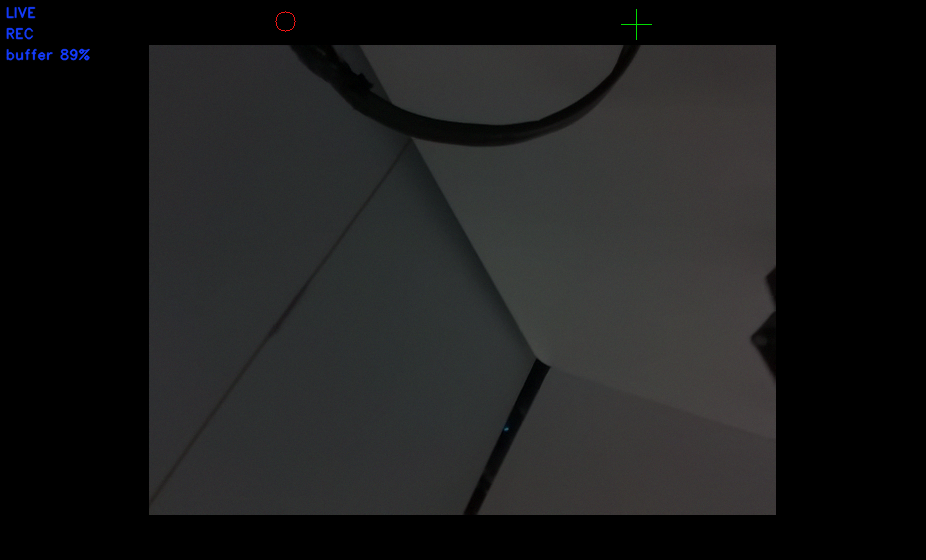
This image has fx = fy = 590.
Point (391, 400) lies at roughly 57.5 centimeters from the camera.
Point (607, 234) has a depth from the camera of 48.4 centimeters.
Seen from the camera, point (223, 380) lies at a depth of 42.2 centimeters.
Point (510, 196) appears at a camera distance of 51.0 centimeters.
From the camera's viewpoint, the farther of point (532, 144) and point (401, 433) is point (401, 433).
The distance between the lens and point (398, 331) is 56.5 centimeters.
